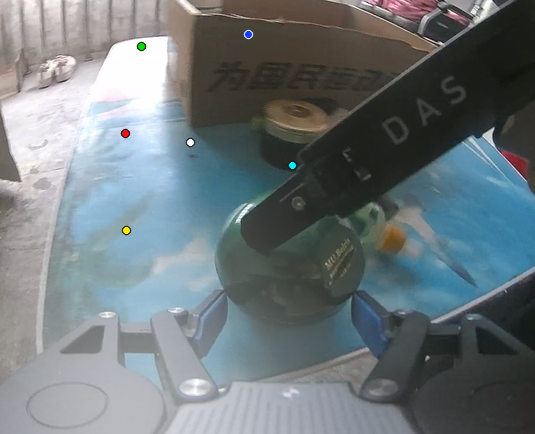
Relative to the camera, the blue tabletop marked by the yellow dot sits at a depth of 21.1 centimetres.
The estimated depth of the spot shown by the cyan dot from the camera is 27.8 centimetres.
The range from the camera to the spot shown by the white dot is 29.2 centimetres.
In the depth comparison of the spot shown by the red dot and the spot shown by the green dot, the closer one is the spot shown by the red dot.
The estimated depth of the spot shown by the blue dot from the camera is 24.7 centimetres.
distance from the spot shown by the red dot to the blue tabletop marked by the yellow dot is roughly 13.1 centimetres
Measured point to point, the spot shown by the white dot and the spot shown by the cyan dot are 10.1 centimetres apart.
